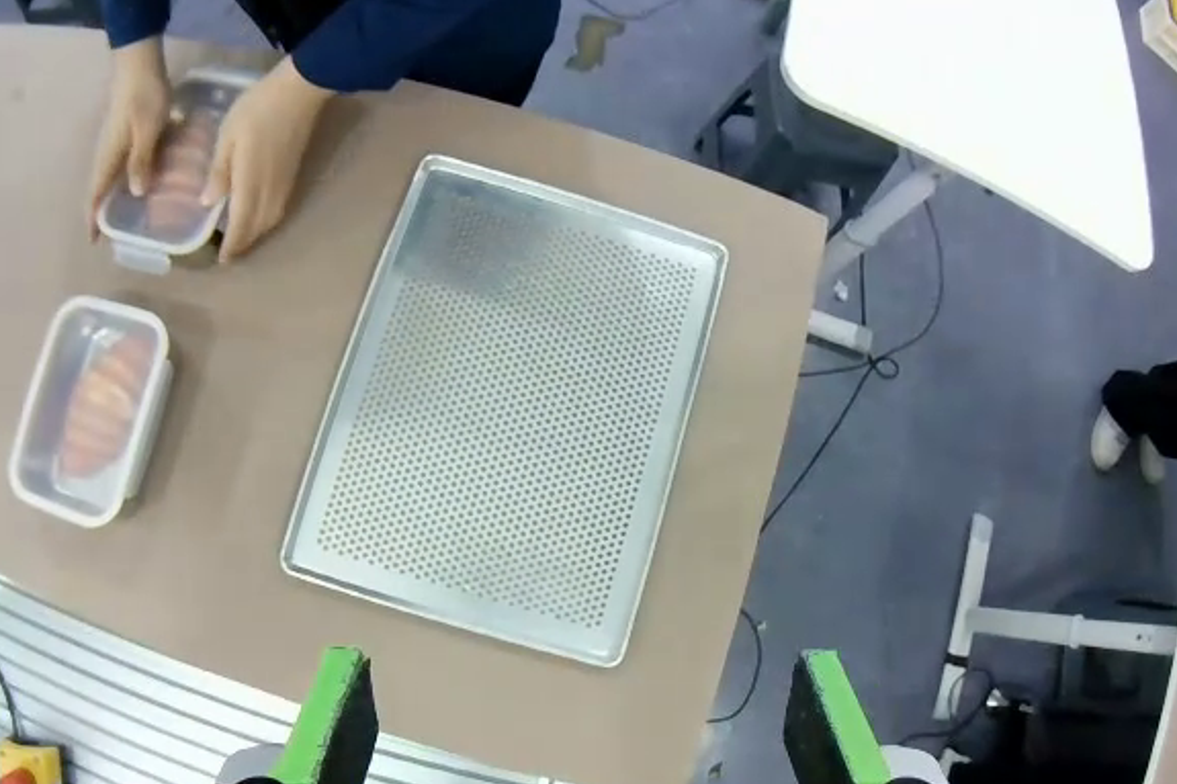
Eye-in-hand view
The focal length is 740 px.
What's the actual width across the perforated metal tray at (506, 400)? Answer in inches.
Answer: 12.2
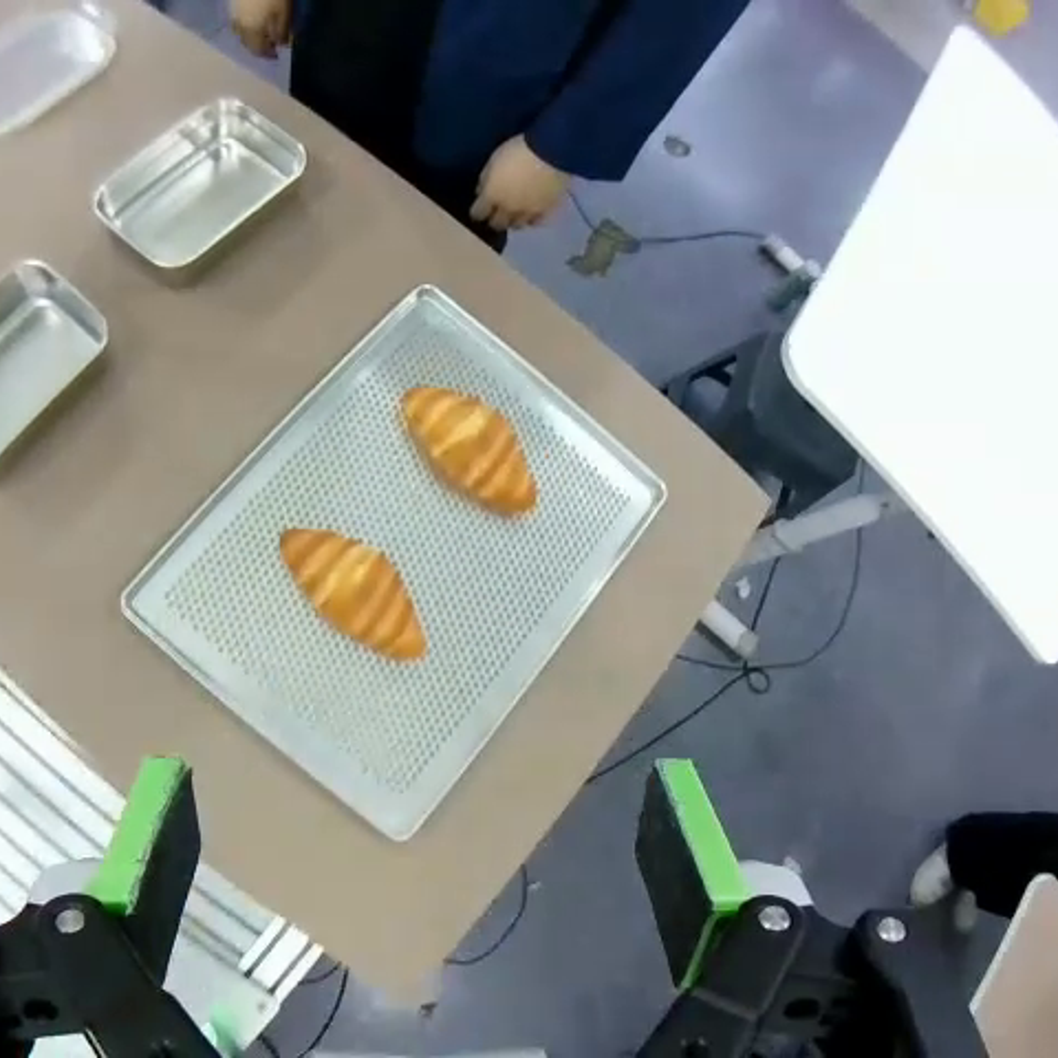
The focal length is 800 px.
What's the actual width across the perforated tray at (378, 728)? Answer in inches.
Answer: 16.0
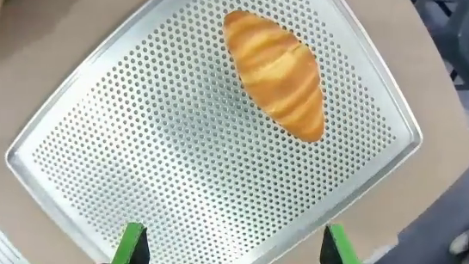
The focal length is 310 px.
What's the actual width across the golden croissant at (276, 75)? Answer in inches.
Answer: 2.7
